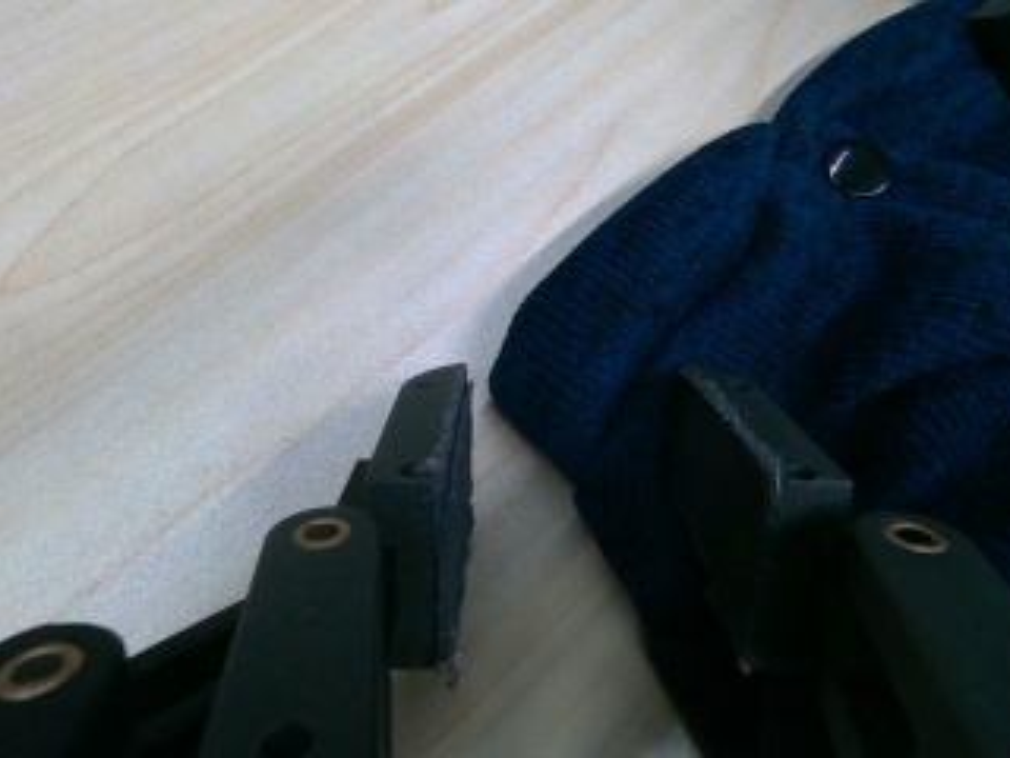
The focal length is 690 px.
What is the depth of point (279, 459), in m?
0.11
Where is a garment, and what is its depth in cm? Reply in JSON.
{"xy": [954, 361], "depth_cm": 9.2}
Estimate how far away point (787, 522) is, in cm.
7.0
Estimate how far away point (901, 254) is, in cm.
10.2
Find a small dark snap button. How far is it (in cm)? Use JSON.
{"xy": [860, 165], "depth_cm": 11.6}
